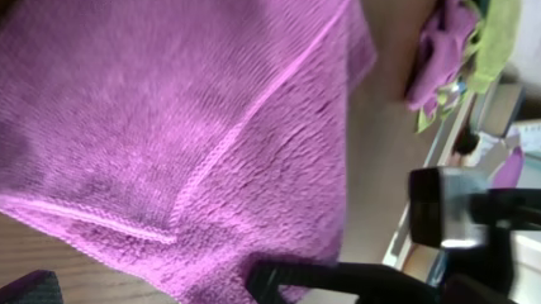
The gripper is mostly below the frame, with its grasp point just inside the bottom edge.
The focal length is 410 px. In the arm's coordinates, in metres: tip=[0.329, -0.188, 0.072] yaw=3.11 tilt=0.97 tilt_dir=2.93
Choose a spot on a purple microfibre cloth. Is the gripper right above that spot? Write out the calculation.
Purple microfibre cloth: pixel (136, 123)
Going straight down, the gripper lands at: (47, 176)
Error right in the image: about 0.034 m
Error up in the image: about 0.004 m
Image right, in the arm's axes = (cos(yaw), sin(yaw)) = (cos(3.11), sin(3.11)) = (-1.000, 0.032)
Image up, in the arm's axes = (-sin(yaw), cos(yaw)) = (-0.032, -1.000)
Move = error right * image right + error up * image up = 0.034 * (-1.000, 0.032) + 0.004 * (-0.032, -1.000) = (-0.034, -0.003) m
New position = tip + move = (0.329, -0.188) + (-0.034, -0.003) = (0.295, -0.191) m
Distance to move = sqrt((-0.034)^2 + (-0.003)^2) = 0.034 m
Lined up (within 0.02 m)? 0.034 >= 0.02, so no
